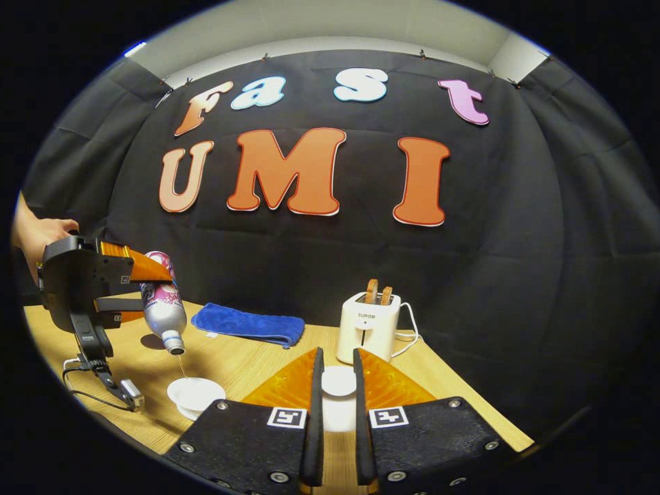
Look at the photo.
Of the pair point (328,106) and the toaster @ (369,328), the one farther out is point (328,106).
The distance from the camera to point (406,341) minus the distance to the table @ (237,364) comes out to sixteen centimetres.
As far as I can tell, point (434,349) is fifty-eight centimetres from the camera.
Of the pair the white cup @ (194,393) and point (283,148), the one farther out is point (283,148).
The distance separating the table @ (237,364) and the toaster @ (369,328) is roughly thirty centimetres.
